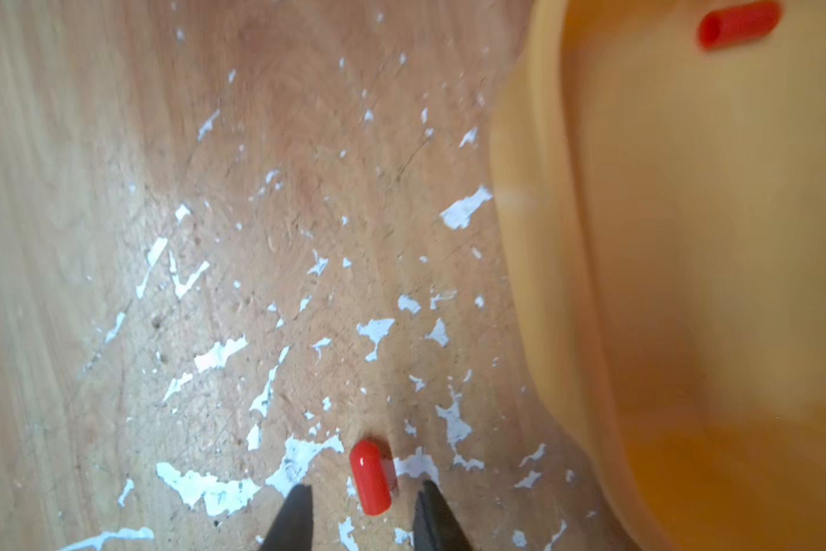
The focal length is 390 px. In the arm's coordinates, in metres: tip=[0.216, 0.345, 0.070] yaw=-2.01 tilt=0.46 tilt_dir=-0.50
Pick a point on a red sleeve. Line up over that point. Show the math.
Red sleeve: pixel (369, 477)
Spot straight below the gripper: (362, 421)
Gap right in the image ≈ 0.002 m
Gap up in the image ≈ -0.017 m
Image right, in the arm's axes = (cos(yaw), sin(yaw)) = (cos(-2.01), sin(-2.01)) = (-0.425, -0.905)
Image up, in the arm's axes = (-sin(yaw), cos(yaw)) = (0.905, -0.425)
Move = gap right · image right + gap up · image up = 0.002 · (-0.425, -0.905) + (-0.017) · (0.905, -0.425) = (-0.016, 0.005) m
Target = tip + move = (0.216, 0.345) + (-0.016, 0.005) = (0.200, 0.350) m
Distance to move = √((-0.016)² + 0.005²) = 0.017 m
Lined up already (within 0.02 m)? 0.017 < 0.02, so yes
